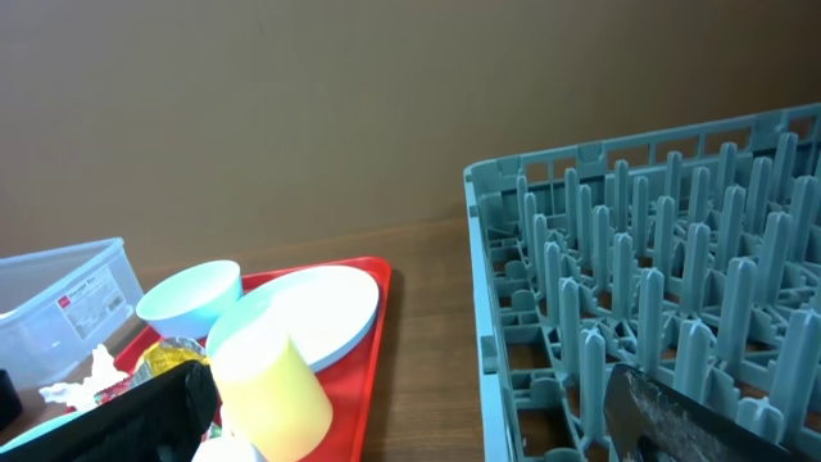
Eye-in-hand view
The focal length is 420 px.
Q: Still short of the yellow cup at pixel (263, 372) after the jaws advance 9 centimetres straight ahead? Write 1 for yes and 0 for no.
A: 1
Q: Side of the yellow cup at pixel (263, 372) with respect to the end effector: left or right?
A: left
